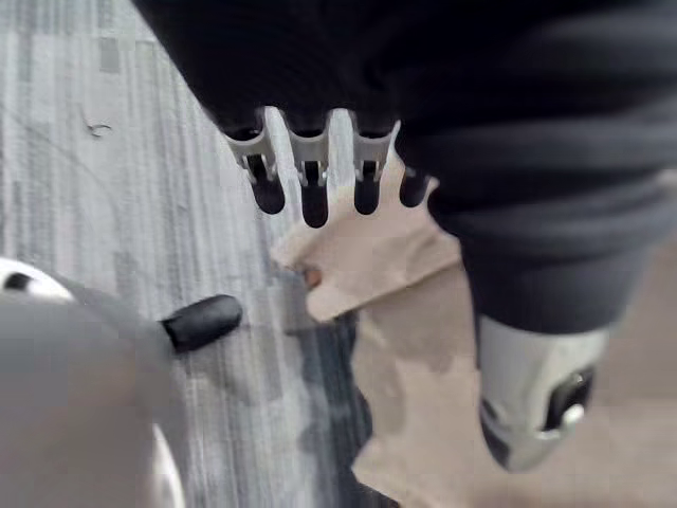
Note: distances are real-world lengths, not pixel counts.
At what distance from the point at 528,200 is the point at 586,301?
0.099ft

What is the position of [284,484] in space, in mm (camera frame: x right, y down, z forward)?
(-108, 376, 546)

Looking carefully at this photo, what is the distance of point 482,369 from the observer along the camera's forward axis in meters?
0.113

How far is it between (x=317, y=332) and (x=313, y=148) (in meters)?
0.527

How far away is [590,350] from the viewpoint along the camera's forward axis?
3.54 inches

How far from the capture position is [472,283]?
3.68 inches

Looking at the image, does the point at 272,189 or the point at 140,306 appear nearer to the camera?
the point at 272,189

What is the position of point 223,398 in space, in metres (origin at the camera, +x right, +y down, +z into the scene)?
(-0.207, 0.225, 0.535)

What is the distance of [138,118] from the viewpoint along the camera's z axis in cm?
55.9

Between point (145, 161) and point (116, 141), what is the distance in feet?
0.173

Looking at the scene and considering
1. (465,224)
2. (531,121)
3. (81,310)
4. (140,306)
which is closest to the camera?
(531,121)

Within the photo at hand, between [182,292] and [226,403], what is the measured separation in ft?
0.657

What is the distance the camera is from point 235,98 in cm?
7.4

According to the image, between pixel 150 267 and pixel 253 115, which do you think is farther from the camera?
pixel 150 267

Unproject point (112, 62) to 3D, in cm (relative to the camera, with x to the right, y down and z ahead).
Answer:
(-41.3, -35.1, 56.0)

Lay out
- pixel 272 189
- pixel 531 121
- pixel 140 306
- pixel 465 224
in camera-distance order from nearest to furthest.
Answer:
pixel 531 121 < pixel 465 224 < pixel 272 189 < pixel 140 306

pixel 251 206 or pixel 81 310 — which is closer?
pixel 81 310

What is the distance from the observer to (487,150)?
0.186ft

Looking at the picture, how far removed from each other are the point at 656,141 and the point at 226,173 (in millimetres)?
629

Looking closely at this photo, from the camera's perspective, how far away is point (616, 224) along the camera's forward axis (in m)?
0.071

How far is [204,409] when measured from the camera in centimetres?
52.0

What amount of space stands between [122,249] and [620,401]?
62.5 centimetres

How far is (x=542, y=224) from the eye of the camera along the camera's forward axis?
0.074m
